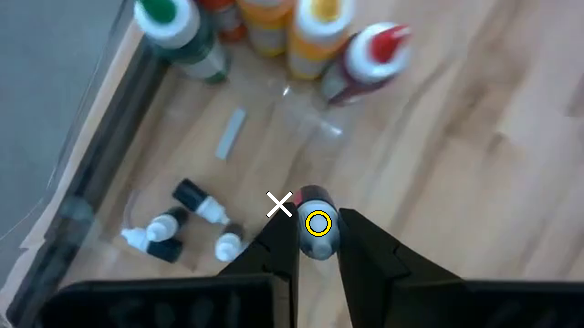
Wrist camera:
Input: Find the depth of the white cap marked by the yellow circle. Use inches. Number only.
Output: 3.9
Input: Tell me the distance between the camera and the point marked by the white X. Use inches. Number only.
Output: 10.0
